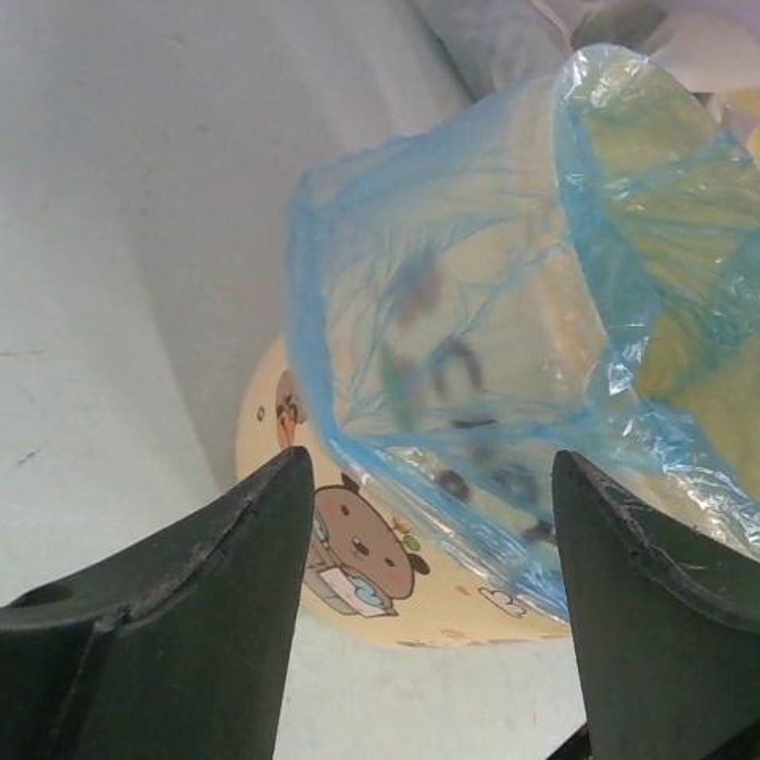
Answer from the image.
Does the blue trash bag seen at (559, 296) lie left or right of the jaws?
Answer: right
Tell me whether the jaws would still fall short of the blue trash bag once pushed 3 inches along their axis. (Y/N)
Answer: N
